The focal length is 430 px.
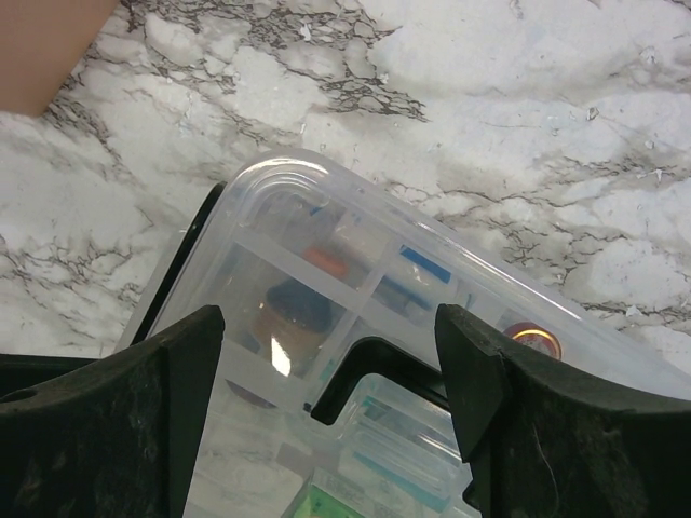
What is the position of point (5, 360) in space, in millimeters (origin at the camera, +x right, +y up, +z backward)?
(-118, -34, -144)

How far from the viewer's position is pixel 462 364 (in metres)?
0.12

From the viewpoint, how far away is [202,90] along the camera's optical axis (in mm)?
267

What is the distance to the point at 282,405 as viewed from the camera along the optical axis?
16.4cm

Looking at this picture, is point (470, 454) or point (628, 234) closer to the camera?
point (470, 454)

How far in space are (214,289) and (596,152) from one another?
0.808 feet

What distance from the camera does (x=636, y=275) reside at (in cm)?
27.9

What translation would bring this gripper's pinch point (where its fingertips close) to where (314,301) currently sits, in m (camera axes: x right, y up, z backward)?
(-0.005, 0.003, -0.005)

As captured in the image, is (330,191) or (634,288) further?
(634,288)

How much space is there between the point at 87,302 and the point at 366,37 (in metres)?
0.26

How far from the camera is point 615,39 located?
0.25 metres

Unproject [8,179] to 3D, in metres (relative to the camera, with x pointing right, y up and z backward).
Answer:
(-0.229, 0.055, -0.283)

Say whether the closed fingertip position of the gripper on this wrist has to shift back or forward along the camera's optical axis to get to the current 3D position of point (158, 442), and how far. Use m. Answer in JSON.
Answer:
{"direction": "back", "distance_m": 0.053}

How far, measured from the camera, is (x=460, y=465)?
0.540ft

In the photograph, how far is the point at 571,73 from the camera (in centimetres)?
25.8

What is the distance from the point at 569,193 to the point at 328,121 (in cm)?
16.1

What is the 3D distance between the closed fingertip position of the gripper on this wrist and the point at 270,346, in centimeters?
2.8

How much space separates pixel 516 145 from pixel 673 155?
0.324 feet

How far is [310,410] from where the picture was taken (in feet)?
0.53

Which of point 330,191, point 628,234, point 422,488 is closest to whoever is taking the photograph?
point 330,191

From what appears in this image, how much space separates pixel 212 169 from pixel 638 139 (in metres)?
0.27

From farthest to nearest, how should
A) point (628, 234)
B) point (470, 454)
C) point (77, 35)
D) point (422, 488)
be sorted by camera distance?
1. point (628, 234)
2. point (77, 35)
3. point (422, 488)
4. point (470, 454)

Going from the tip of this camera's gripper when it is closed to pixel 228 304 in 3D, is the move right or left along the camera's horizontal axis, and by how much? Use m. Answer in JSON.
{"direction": "left", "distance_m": 0.037}

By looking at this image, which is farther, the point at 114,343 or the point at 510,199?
the point at 114,343

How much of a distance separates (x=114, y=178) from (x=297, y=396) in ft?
0.68

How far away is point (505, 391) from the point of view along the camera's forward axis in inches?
3.44

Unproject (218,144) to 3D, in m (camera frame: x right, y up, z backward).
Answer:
(-0.083, 0.075, -0.273)
